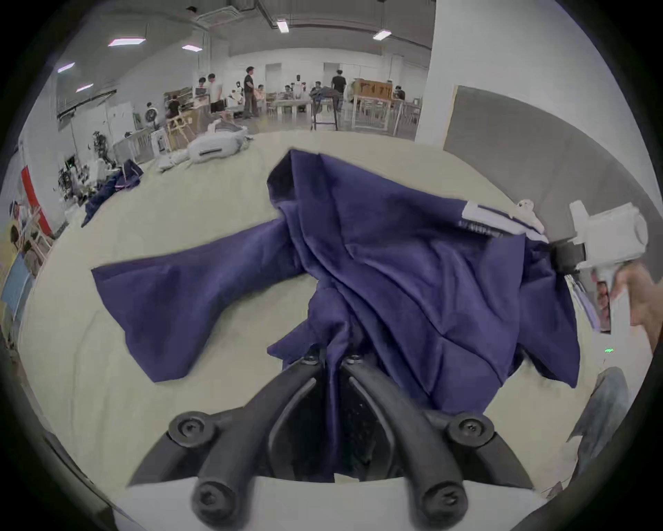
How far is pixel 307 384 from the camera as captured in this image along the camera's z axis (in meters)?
0.08

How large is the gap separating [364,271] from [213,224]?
0.24 meters

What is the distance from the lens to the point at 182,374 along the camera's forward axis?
0.410ft

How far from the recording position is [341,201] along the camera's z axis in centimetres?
22.3

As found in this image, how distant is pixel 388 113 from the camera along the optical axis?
333.3cm

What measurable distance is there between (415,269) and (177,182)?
0.57m

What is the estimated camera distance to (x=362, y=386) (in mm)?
74

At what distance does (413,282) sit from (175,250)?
1.008ft

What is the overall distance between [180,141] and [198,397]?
517.4 centimetres

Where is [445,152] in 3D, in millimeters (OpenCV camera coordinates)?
(566, -569, 768)

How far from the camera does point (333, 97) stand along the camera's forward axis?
206.9 centimetres

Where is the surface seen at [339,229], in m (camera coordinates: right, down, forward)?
(0.009, -0.041, 0.220)

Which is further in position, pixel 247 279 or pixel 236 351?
pixel 247 279

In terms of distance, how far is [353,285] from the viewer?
0.549 ft

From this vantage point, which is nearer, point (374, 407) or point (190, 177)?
point (374, 407)

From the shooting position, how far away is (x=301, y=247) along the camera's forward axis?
0.639ft

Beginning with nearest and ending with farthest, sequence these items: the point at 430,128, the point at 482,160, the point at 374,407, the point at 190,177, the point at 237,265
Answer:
the point at 374,407, the point at 237,265, the point at 190,177, the point at 482,160, the point at 430,128

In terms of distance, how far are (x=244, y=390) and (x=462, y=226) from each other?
279 millimetres

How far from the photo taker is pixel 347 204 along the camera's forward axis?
0.22 metres

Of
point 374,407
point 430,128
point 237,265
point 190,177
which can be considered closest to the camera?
point 374,407

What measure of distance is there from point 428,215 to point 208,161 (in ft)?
2.00

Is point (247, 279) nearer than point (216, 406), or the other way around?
point (216, 406)

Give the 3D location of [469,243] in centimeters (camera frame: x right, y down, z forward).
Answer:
(17.2, -2.9, 20.5)
